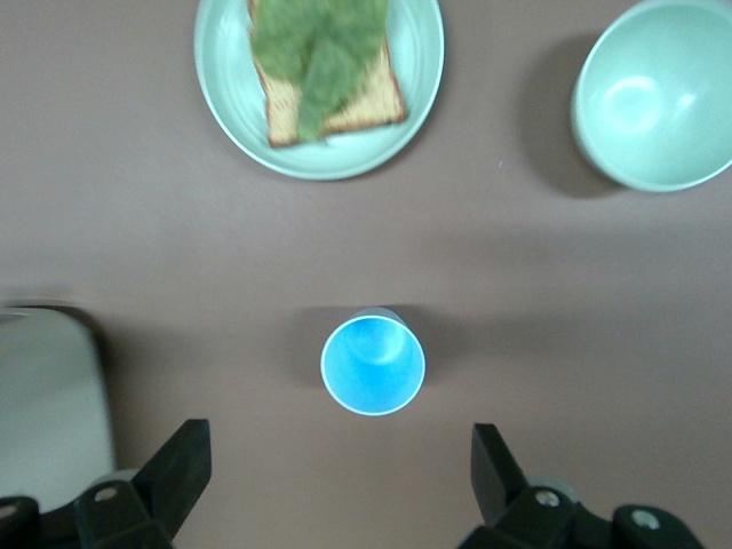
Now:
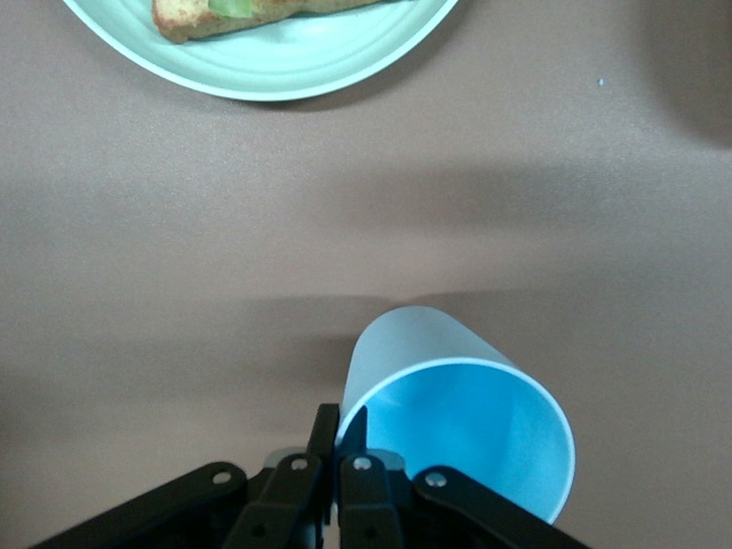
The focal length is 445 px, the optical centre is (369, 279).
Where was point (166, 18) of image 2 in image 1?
[274, 140]
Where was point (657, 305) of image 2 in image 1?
[546, 289]
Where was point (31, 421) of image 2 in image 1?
[177, 359]
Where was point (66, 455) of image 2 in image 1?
[195, 381]
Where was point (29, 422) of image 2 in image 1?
[176, 360]
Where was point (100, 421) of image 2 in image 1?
[216, 360]
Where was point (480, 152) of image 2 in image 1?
[436, 202]
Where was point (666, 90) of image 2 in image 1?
[537, 167]
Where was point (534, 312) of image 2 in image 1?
[472, 293]
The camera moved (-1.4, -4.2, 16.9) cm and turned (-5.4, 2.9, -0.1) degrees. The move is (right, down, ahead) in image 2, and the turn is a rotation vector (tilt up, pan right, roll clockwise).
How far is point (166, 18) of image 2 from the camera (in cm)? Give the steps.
Match in image 1: (274, 140)
Lens distortion: small
Corrected for the turn = (274, 140) rotated by (5.4, -2.9, 0.1) degrees = (247, 90)
Shift in x = 247 − 166 = 81 px
Pixels from centre = 247 − 369 = -122 px
Depth = (focal length × move right − pixels from centre × move ahead) / shift = (445 × (-1.4) − (-122) × 16.9) / 81 = (-623 − (-2061.8)) / 81 = 1438.8 / 81 = 17.8 cm
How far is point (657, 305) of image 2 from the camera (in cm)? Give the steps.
Match in image 1: (546, 289)
Lens distortion: small
Corrected for the turn = (546, 289) rotated by (5.4, -2.9, 0.1) degrees = (521, 247)
Shift in x = 521 − 657 = -136 px
Pixels from centre = 521 − 369 = 152 px
Depth = (focal length × move right − pixels from centre × move ahead) / shift = (445 × (-1.4) − 152 × 16.9) / (-136) = (-623 − 2568.8) / (-136) = -3191.8 / (-136) = 23.5 cm
